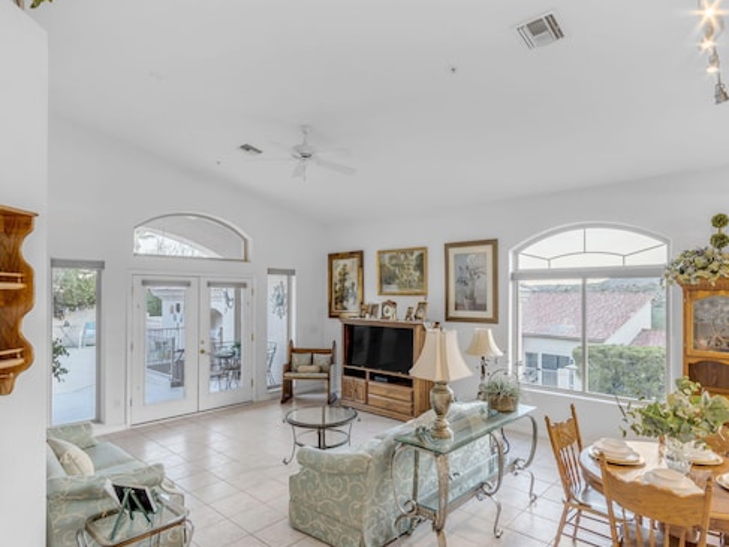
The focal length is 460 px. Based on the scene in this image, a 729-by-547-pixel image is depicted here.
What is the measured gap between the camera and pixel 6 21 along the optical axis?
210 cm

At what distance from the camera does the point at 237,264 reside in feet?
23.2

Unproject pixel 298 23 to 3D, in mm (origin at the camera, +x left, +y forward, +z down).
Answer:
(466, 3281, -1773)

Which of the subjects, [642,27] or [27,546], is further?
[642,27]

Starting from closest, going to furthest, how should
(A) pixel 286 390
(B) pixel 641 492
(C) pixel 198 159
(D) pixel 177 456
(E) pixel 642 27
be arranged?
(B) pixel 641 492
(E) pixel 642 27
(D) pixel 177 456
(C) pixel 198 159
(A) pixel 286 390

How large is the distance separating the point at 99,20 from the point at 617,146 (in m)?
4.48

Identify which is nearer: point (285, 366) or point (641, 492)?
point (641, 492)

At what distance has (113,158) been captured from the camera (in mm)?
5862

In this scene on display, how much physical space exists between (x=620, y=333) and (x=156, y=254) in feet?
19.6

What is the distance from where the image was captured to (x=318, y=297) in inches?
323

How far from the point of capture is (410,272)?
22.7 ft

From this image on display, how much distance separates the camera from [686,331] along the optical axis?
4.23m

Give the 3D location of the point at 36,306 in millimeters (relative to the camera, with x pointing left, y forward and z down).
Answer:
(1573, 2209, 160)

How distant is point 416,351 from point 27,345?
483cm

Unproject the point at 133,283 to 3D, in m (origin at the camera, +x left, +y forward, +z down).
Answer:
(3.03, 6.04, 0.14)

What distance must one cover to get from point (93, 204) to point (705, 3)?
242 inches

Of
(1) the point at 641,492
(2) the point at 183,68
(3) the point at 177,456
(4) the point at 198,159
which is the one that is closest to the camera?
(1) the point at 641,492

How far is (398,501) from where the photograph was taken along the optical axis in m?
3.17

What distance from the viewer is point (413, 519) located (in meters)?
3.29

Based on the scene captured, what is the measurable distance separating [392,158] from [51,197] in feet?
13.0

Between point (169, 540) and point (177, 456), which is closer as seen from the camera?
point (169, 540)

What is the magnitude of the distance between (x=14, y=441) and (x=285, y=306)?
576 cm

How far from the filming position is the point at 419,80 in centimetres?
371
